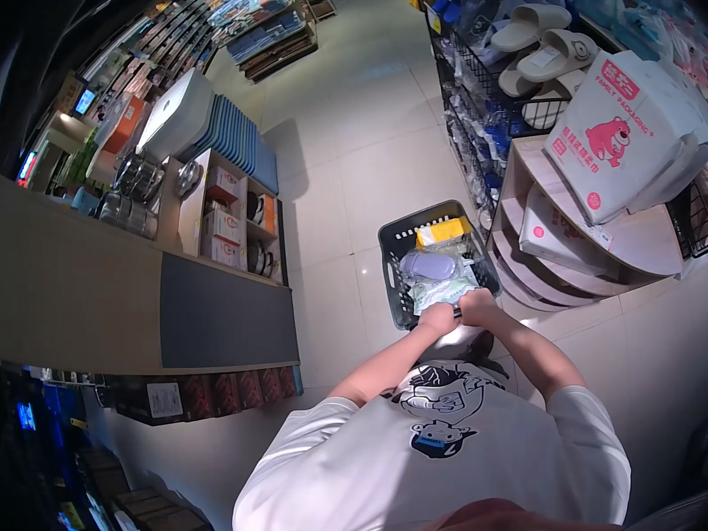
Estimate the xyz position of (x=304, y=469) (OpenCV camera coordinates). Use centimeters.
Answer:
(-5.2, 20.5, 21.4)

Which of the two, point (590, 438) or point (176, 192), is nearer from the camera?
point (590, 438)

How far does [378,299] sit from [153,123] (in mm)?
1940

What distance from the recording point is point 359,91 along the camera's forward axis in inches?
81.74

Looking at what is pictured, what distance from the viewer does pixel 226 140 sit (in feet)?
4.907

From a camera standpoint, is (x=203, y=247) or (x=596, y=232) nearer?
(x=596, y=232)

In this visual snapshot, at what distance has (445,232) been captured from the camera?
44.47 inches

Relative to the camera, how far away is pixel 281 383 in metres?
1.458

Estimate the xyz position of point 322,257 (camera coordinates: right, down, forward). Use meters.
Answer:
(-0.205, -0.056, 1.796)

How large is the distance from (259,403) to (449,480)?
52.56 inches

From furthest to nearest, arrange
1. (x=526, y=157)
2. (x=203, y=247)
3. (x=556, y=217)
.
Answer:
(x=203, y=247) → (x=556, y=217) → (x=526, y=157)

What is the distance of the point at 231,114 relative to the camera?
1611 mm

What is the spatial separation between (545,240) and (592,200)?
262 mm

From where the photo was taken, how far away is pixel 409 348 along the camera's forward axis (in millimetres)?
538

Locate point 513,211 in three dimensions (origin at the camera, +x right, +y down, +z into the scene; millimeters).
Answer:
(490, -169, 724)

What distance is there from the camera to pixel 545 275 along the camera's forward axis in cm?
89.0

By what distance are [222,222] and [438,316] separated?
1296mm

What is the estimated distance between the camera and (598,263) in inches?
21.07

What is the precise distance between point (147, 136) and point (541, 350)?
2.134m

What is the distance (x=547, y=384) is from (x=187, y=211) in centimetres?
163.1

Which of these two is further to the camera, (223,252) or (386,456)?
(223,252)

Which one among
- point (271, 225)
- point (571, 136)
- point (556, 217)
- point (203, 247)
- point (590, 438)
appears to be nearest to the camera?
point (590, 438)

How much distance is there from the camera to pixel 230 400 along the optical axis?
1.078 m
